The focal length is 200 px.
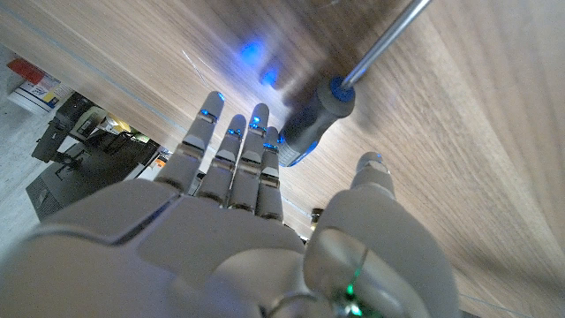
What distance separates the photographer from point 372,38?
9.0cm

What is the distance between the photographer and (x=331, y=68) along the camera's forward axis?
0.113 metres
